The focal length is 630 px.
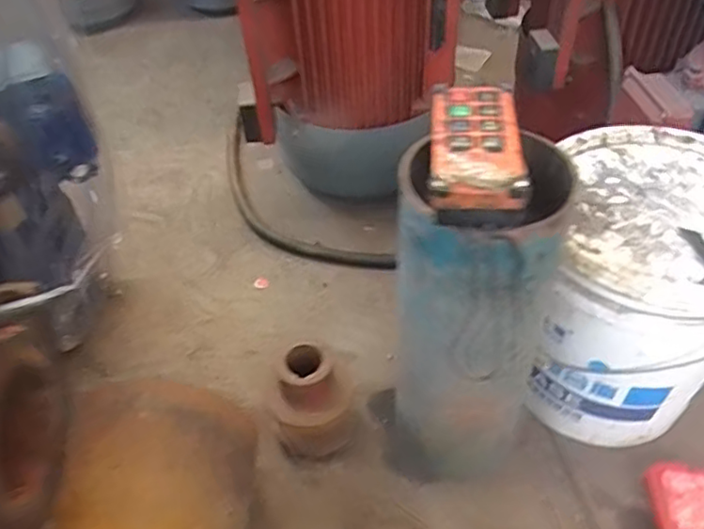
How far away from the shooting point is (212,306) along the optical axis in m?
1.03

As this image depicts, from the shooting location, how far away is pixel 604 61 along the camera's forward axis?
1039 mm

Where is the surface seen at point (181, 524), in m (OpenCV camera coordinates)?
(-0.164, 0.250, 0.598)

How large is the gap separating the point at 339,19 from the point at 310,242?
1.257ft

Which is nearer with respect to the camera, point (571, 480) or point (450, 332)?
point (450, 332)

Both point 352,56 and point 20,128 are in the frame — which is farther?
point 352,56

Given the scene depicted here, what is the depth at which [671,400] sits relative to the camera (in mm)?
747

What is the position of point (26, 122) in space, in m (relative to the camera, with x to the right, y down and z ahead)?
(-0.392, -0.171, 0.745)

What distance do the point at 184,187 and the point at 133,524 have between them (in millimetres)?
773

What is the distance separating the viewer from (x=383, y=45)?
1.00 metres

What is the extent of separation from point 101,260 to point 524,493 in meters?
0.71

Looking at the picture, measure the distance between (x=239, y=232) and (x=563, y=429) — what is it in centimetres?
63.9

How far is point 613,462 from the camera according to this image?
2.699 feet

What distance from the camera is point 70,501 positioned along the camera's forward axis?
59.3 cm

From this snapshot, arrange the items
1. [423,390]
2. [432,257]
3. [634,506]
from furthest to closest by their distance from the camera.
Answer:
[634,506], [423,390], [432,257]

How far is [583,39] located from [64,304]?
2.989 ft

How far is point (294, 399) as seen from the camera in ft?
2.51

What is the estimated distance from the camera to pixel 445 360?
630 mm

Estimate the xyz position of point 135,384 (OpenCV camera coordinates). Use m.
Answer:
(-0.239, 0.132, 0.685)

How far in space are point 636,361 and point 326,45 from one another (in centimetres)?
63.6

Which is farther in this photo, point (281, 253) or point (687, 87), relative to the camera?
point (281, 253)

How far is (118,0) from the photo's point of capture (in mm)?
1572

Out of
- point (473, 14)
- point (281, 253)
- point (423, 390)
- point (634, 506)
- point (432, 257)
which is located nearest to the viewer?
point (432, 257)
